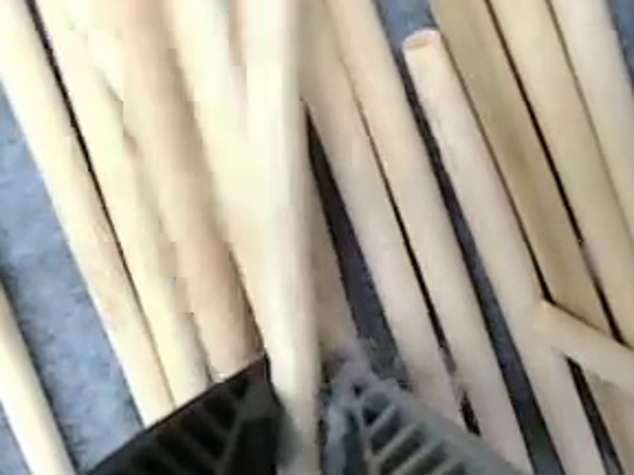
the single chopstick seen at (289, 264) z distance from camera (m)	0.12
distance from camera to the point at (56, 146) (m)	0.12
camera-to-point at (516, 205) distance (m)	0.12
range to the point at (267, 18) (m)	0.10
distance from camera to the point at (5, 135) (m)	0.12
